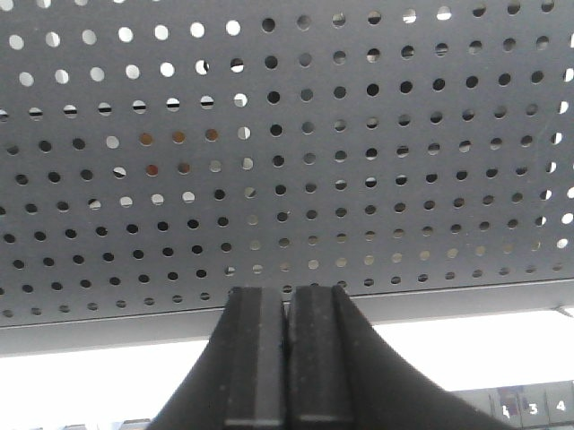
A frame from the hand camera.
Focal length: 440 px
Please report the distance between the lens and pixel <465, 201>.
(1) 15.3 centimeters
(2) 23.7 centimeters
(2) 23.7 centimeters
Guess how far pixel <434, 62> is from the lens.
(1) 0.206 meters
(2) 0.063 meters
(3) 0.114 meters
(1) 0.206 meters
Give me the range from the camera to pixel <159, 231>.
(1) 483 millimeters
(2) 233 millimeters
(2) 233 millimeters
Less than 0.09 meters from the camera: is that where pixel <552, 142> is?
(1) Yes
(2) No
(2) No
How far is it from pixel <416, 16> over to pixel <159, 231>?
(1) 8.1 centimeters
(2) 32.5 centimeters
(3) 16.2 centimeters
(3) 16.2 centimeters
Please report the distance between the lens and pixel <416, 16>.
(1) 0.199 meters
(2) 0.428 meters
(1) 0.199 meters
